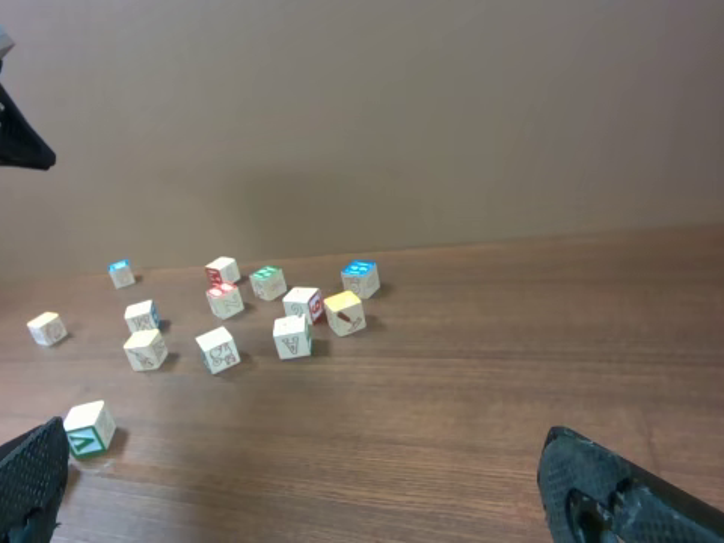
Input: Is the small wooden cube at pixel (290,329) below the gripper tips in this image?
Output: No
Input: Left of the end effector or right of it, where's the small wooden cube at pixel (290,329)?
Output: Left
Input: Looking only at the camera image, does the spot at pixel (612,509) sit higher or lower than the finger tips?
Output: Lower
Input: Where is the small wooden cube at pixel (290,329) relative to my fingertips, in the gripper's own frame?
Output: 1.5 cm left, 16.6 cm down, 31.6 cm forward
